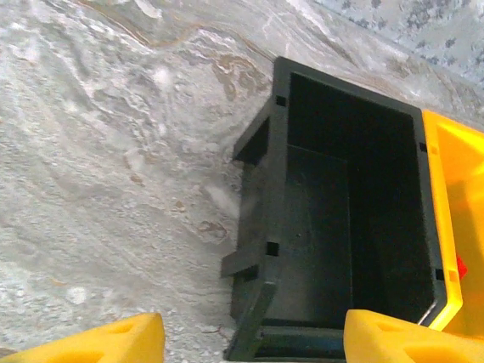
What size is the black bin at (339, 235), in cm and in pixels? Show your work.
Actual size ≈ 18.1 cm
Opposite edges: (333, 77), (333, 361)
Size in the image = 361 - 77 = 284 px
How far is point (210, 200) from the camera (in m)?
0.247
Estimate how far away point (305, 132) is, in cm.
26.5
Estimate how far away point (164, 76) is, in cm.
26.6
